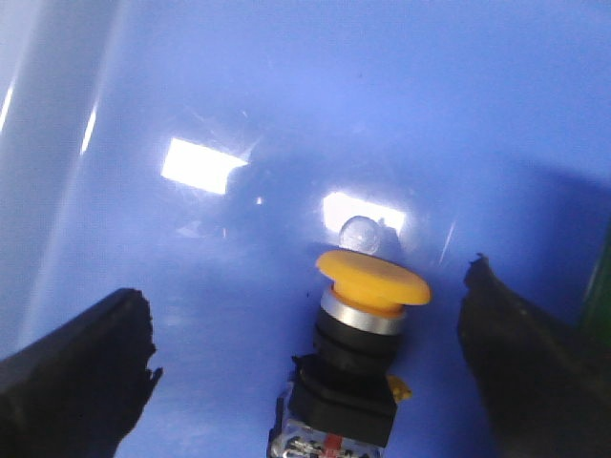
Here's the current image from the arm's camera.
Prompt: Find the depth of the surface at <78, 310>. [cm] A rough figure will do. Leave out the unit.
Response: 18

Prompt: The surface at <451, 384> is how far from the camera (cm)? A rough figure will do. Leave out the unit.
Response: 18

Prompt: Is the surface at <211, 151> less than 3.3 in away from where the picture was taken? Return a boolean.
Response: False

